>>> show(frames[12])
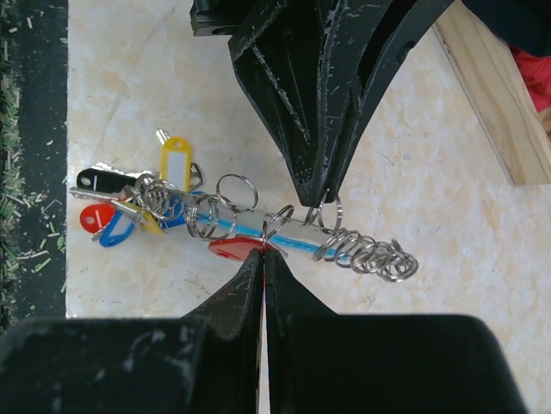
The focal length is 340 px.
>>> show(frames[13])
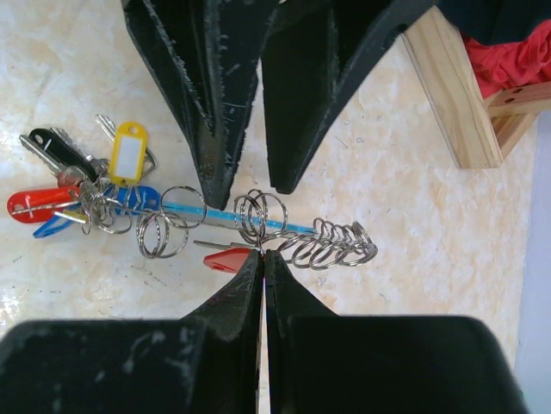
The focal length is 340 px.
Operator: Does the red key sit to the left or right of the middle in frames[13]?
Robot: left
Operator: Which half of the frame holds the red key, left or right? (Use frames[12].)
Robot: left
